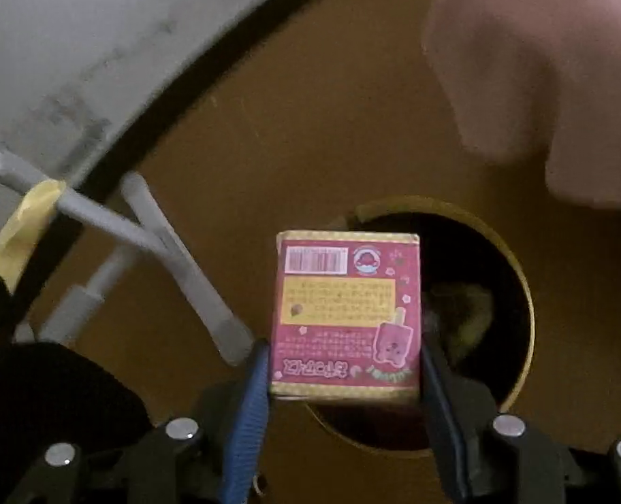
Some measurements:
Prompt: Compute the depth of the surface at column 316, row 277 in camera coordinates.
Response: Around 4.9 inches

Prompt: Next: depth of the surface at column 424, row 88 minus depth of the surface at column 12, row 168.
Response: Around 11.7 inches

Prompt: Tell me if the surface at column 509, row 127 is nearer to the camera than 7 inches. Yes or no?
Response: No

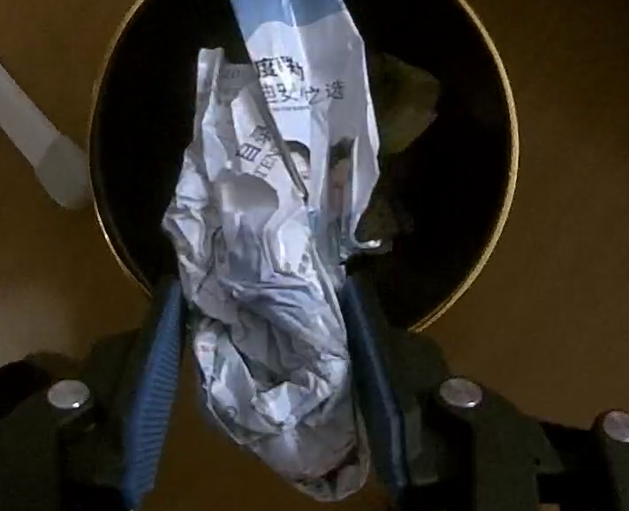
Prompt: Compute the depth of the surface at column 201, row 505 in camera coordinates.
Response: Around 24.1 inches

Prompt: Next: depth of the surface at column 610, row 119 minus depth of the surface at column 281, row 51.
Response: Around 13.4 inches

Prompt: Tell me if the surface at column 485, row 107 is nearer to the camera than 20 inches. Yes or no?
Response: Yes

